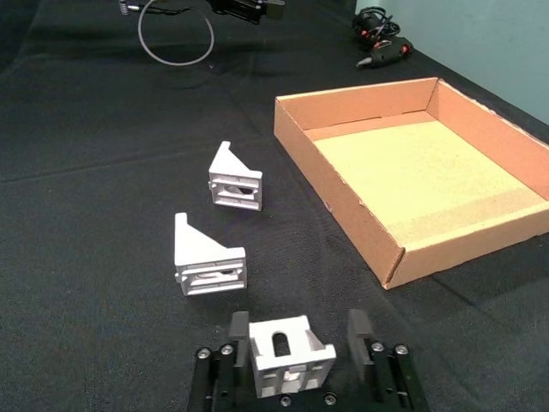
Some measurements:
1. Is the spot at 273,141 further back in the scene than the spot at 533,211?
yes
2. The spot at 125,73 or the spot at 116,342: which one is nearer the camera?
the spot at 116,342
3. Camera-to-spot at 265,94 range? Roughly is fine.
41 cm
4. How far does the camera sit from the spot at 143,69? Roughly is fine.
44 cm
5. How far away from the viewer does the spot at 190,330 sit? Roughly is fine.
20 cm
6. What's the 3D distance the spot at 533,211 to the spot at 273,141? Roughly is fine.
22 cm
